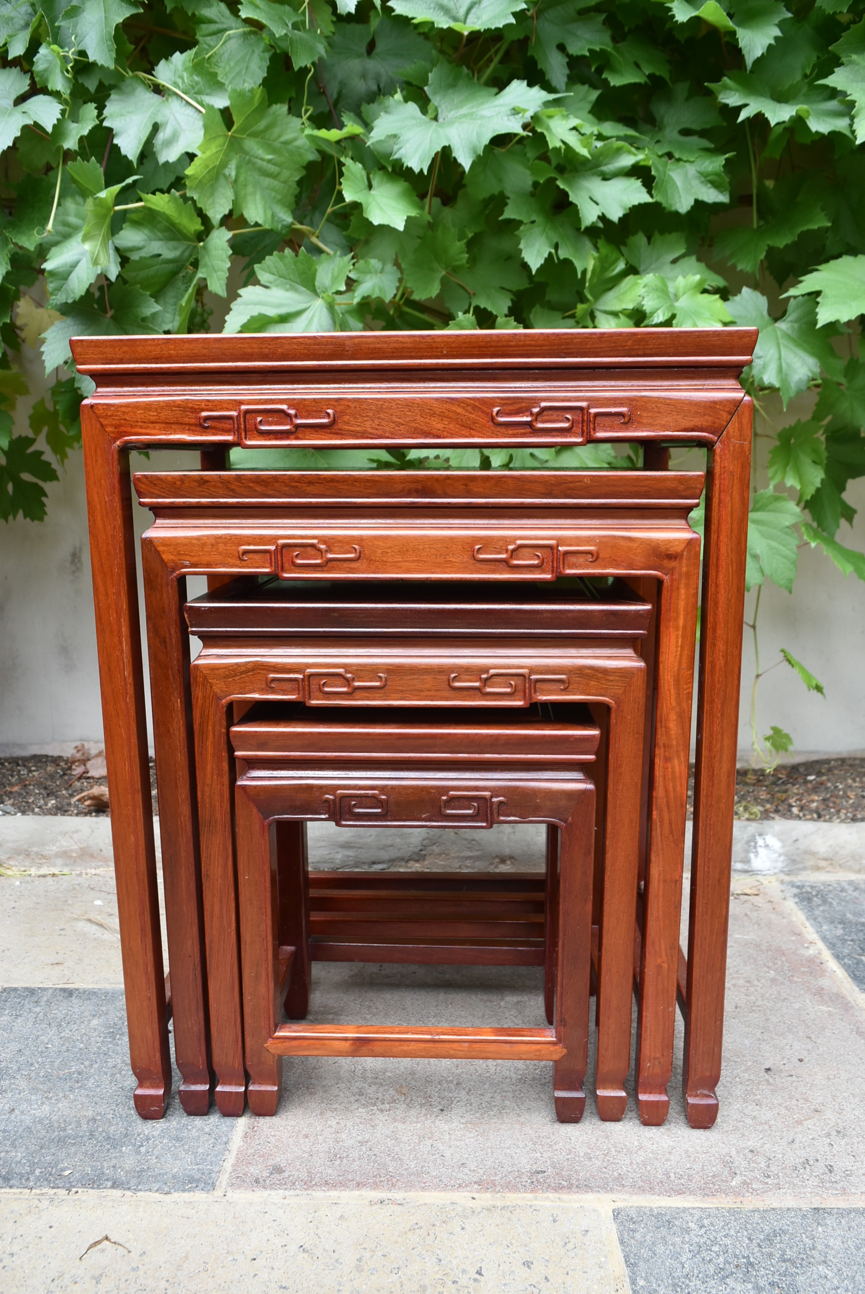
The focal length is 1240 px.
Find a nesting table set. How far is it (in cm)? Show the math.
Location: (422, 691)
Opposite edges: (409, 335), (429, 1053)
Size in pixels = √((429 - 409)² + (1053 - 335)²) = 718 px
Actual size ≈ 54.1 cm
Distance = focal length × actual size / size in pixels = 1240 × 54.1 / 718 = 93.4 cm
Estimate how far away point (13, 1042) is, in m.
1.101
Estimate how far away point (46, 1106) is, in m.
1.015
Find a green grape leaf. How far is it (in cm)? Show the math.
Location: (455, 118)
Opposite edges: (369, 140), (553, 96)
Size in pixels = √((553 - 369)² + (140 - 96)²) = 189 px
Actual size ≈ 17.1 cm
Distance = focal length × actual size / size in pixels = 1240 × 17.1 / 189 = 112.2 cm
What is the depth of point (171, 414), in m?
0.915
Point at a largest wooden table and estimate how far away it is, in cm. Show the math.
Location: (414, 413)
Opposite edges: (91, 549), (745, 549)
Size in pixels = 745 - 91 = 654 px
Actual size ≈ 47.7 cm
Distance = focal length × actual size / size in pixels = 1240 × 47.7 / 654 = 90.4 cm
